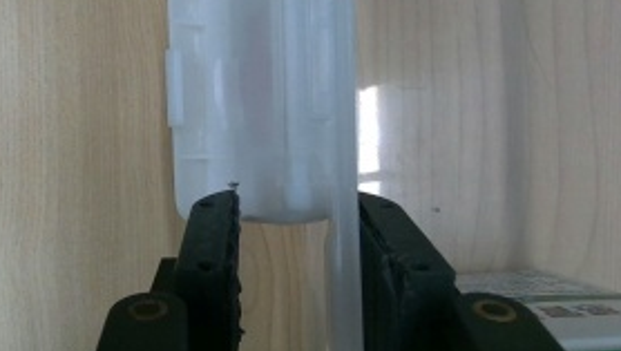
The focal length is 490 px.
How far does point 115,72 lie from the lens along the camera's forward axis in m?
0.172

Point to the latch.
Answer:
(175, 88)

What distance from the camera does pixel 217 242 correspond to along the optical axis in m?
0.083

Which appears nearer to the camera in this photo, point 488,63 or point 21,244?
point 21,244

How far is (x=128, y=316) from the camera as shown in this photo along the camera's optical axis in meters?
0.066

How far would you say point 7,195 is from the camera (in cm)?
16.7

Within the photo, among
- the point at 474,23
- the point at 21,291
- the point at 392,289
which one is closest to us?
the point at 392,289

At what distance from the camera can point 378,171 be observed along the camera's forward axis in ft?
0.601

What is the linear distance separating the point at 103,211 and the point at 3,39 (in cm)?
7.3

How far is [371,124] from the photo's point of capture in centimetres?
18.3

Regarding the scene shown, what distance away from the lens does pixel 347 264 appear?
8.8cm

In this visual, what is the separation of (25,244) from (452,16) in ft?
0.584

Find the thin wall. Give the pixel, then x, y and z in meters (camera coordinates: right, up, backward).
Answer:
(345, 325), at (0.006, -0.027, -0.087)

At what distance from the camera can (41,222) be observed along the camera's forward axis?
168 millimetres

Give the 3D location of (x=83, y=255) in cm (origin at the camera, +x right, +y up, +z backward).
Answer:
(-8.4, -3.0, -17.0)

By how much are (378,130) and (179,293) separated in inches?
4.86

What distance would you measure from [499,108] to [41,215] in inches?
6.82

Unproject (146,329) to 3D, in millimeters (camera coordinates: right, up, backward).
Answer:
(-23, -21, -64)

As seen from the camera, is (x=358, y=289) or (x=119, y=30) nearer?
(x=358, y=289)
